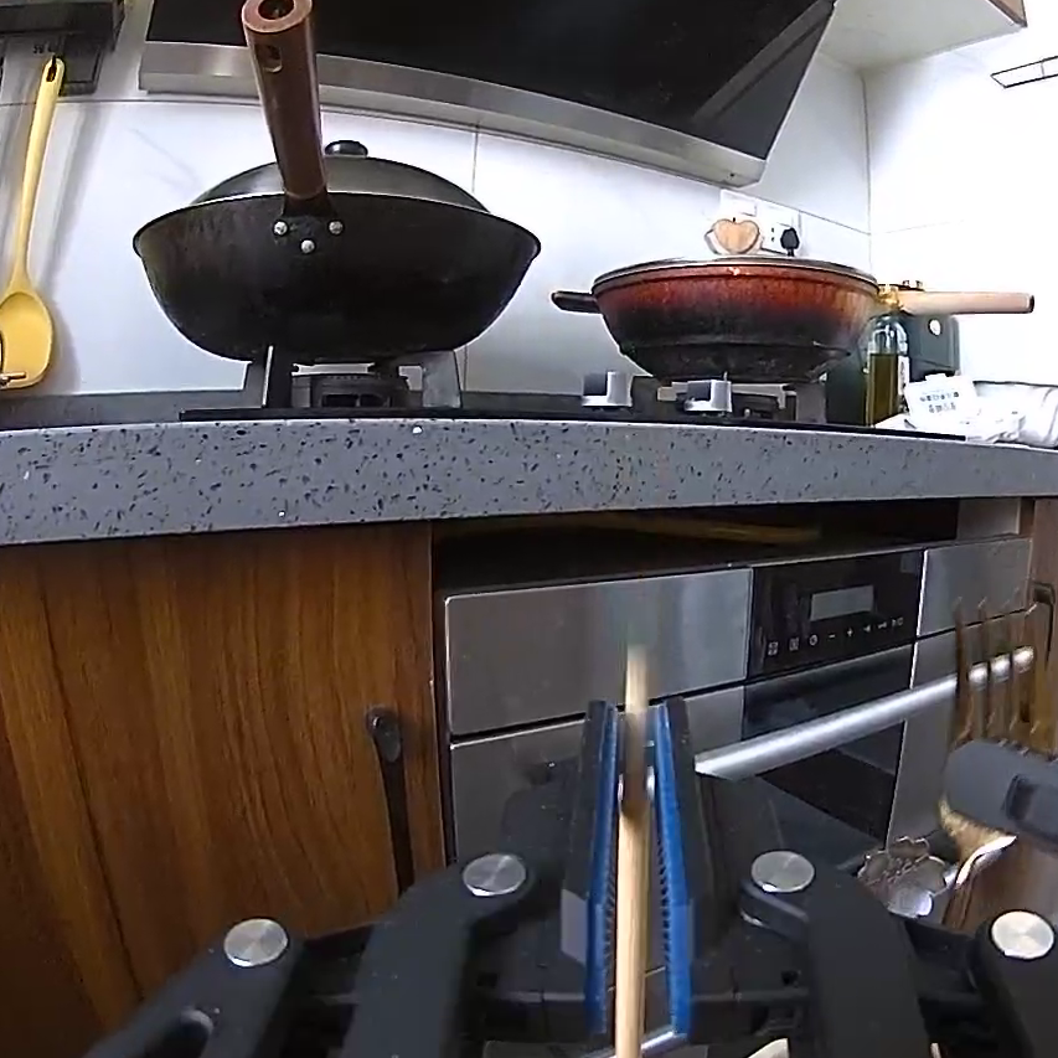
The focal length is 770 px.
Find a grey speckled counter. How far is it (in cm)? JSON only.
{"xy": [388, 471], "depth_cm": 30.9}
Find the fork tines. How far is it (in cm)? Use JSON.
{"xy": [1010, 702], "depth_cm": 70.8}
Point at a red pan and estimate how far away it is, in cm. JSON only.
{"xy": [738, 310], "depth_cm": 71.6}
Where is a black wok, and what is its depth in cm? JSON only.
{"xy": [335, 287], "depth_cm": 49.0}
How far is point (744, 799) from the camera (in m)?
0.093
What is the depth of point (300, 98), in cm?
30.7
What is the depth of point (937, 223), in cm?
119.8
